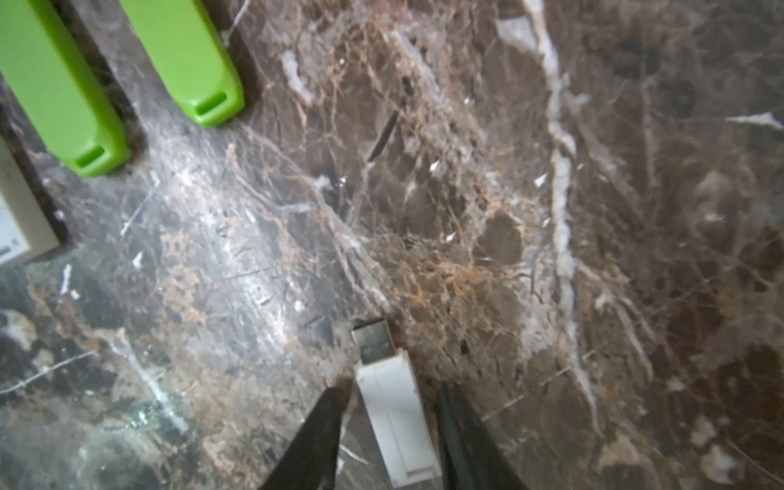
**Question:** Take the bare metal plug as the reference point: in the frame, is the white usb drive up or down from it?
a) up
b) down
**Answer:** b)

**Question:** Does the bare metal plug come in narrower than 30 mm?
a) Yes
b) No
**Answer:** a)

